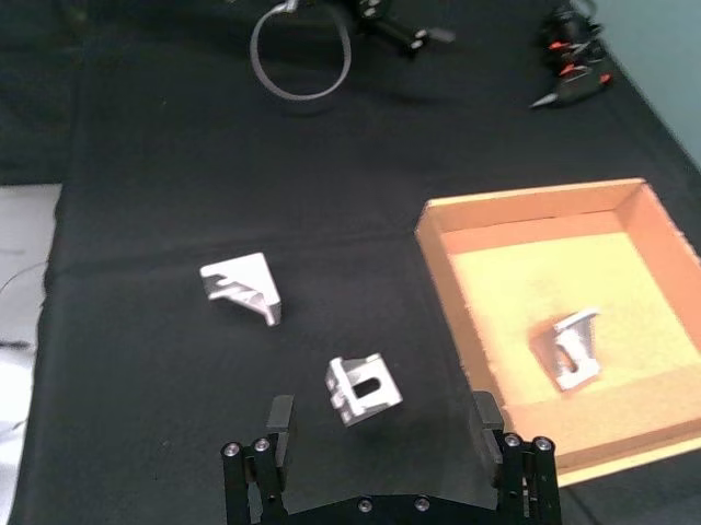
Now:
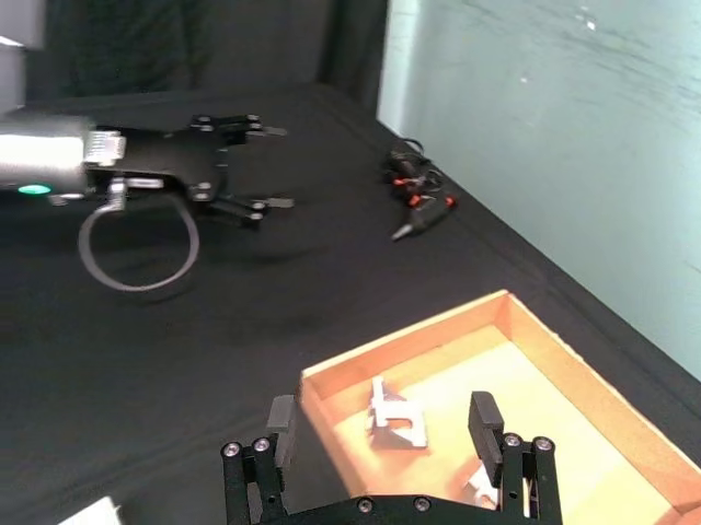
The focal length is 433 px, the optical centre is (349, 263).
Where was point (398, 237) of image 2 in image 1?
[538, 105]
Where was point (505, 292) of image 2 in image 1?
[640, 181]
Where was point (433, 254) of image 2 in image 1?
[570, 131]
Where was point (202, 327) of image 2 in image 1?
[339, 147]
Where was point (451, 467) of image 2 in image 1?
[535, 318]
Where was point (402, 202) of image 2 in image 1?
[551, 71]
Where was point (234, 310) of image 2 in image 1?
[369, 138]
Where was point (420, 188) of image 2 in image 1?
[577, 56]
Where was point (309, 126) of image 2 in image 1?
out of view
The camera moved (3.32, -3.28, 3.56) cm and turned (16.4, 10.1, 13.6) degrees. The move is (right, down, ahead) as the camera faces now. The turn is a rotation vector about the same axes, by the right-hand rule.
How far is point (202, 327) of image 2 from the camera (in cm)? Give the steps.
In image 1: (339, 147)
Lens distortion: small
With the camera's turn undone = (339, 147) rotated by (-16.4, -10.1, -13.6) degrees = (251, 286)
Parallax in x = 251 - 202 = 49 px
Pixels from centre = 251 - 349 = -98 px
Depth = (focal length * move right - pixels from centre * move ahead) / parallax = (433 * 3.32 - (-98) * 3.56) / 49 = (1437.56 - (-348.88)) / 49 = 1786.44 / 49 = 36.5 cm
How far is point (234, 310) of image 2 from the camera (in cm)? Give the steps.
In image 1: (369, 138)
Lens distortion: small
With the camera's turn undone = (369, 138) rotated by (-16.4, -10.1, -13.6) degrees = (278, 272)
Parallax in x = 278 - 234 = 44 px
Pixels from centre = 278 - 349 = -71 px
Depth = (focal length * move right - pixels from centre * move ahead) / parallax = (433 * 3.32 - (-71) * 3.56) / 44 = (1437.56 - (-252.76)) / 44 = 1690.32 / 44 = 38.4 cm
